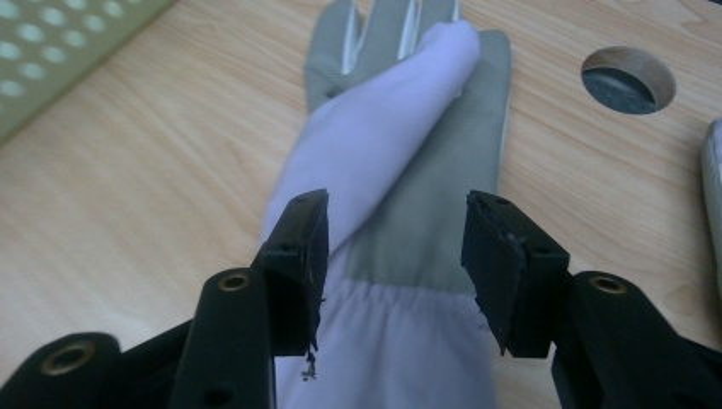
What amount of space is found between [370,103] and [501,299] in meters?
0.107

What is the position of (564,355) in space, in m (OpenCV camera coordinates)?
(0.038, 0.028, 0.068)

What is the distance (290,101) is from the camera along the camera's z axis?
0.723 ft

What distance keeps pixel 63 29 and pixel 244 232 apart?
6.43 inches

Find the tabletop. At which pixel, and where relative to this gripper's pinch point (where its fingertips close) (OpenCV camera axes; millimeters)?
(128, 196), offset (-135, -11, 89)

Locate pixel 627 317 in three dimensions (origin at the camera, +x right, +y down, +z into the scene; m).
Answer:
(0.043, 0.018, 0.059)

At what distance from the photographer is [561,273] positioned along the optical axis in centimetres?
7.0

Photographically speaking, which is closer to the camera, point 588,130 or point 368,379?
point 368,379

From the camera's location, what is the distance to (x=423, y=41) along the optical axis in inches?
6.63

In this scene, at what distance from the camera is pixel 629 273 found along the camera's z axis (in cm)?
16.8

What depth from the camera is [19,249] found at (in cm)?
19.2

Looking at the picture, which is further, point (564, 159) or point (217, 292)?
point (564, 159)

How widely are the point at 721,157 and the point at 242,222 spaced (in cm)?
22.6

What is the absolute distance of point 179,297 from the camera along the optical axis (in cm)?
17.8

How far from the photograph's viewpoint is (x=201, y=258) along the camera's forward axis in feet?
0.607

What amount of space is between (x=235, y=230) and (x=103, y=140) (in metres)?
0.106

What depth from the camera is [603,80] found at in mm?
217
